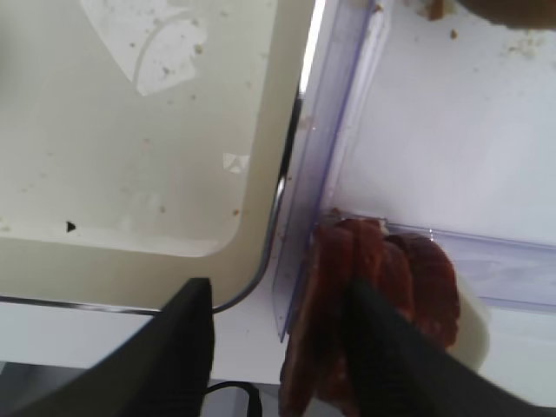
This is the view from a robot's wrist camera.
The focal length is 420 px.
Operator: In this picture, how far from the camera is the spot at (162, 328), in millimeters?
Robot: ~88 mm
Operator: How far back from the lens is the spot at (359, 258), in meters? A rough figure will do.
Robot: ~0.12 m
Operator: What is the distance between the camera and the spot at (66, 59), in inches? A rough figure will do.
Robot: ~5 in
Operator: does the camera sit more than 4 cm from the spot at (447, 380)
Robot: yes
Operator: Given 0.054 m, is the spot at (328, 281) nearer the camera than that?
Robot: no
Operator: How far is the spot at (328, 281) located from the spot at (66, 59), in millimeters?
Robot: ~109 mm
